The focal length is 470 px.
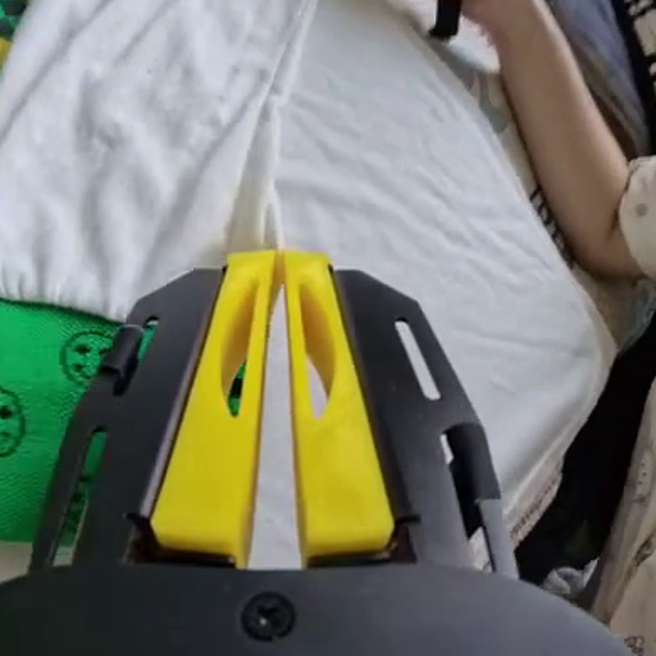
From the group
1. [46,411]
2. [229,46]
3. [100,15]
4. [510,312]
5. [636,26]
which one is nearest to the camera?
[46,411]

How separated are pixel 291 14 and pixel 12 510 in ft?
1.353

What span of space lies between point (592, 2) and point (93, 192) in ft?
2.361

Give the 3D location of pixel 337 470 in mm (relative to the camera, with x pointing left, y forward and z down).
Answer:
(-2, 75, 23)

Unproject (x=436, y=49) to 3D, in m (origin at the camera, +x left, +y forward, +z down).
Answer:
(-0.124, 0.442, -0.292)

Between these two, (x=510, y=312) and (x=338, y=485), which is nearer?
(x=338, y=485)

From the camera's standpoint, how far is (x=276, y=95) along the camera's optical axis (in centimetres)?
32.1

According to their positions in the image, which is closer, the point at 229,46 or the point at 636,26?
the point at 229,46

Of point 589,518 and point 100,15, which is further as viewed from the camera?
point 589,518

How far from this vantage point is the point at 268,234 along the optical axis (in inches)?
11.47

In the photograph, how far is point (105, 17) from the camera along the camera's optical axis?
257mm

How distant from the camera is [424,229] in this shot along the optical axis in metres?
0.354

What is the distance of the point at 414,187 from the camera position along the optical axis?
0.361 metres

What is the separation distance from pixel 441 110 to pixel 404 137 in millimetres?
69

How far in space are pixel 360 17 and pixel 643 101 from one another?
0.440 metres

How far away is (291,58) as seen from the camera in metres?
0.337

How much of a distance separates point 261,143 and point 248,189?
3.9cm

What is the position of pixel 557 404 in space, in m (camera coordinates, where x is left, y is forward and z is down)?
(-0.194, 0.378, 0.069)

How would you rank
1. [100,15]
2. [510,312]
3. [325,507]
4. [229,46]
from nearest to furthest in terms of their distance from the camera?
1. [325,507]
2. [100,15]
3. [229,46]
4. [510,312]

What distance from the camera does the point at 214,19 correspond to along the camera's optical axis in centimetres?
31.0

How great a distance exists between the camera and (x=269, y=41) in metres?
0.330

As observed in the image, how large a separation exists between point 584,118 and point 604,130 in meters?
0.037

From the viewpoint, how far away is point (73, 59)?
24.1 cm
